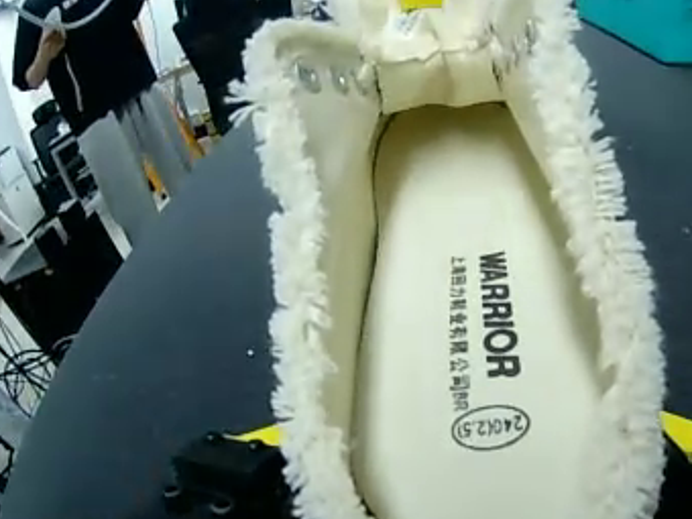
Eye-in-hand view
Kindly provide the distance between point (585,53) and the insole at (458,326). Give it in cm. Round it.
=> Best guess: 42cm.
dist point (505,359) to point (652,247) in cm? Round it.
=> About 10cm, straight-line.
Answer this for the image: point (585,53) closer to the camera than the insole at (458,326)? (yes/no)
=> no
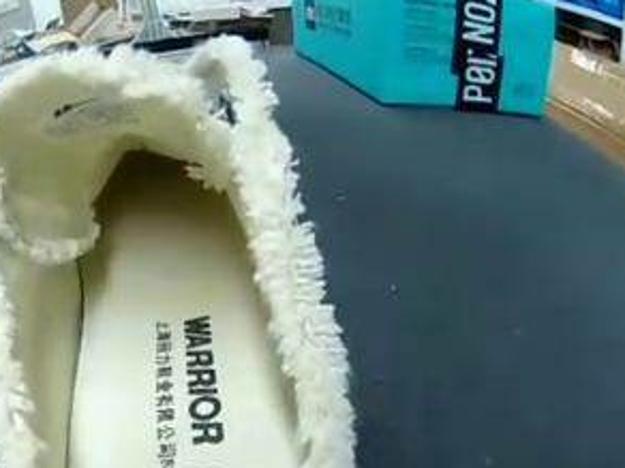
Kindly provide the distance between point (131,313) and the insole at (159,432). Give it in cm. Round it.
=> Best guess: 3cm.
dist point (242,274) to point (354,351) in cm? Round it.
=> About 7cm, straight-line.
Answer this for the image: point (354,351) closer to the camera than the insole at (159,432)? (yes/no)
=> no
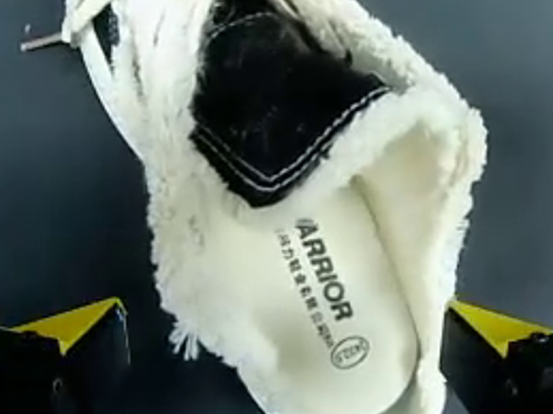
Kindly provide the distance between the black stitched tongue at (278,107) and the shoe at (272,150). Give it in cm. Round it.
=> Best guess: 1cm.
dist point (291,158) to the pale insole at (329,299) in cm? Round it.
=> About 10cm, straight-line.
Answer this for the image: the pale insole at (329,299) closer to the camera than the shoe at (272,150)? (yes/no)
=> no
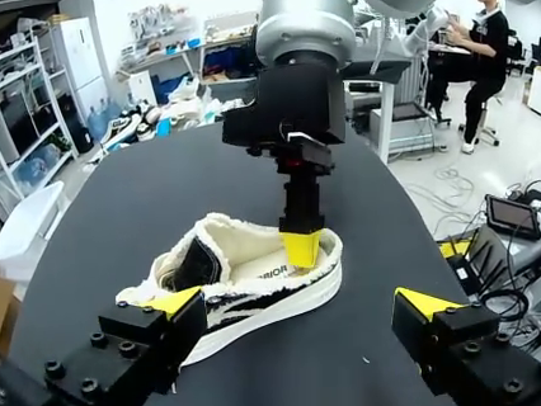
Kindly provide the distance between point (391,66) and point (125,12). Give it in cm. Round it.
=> Best guess: 456cm.
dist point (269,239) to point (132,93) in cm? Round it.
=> About 376cm, straight-line.
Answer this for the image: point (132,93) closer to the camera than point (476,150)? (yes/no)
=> no
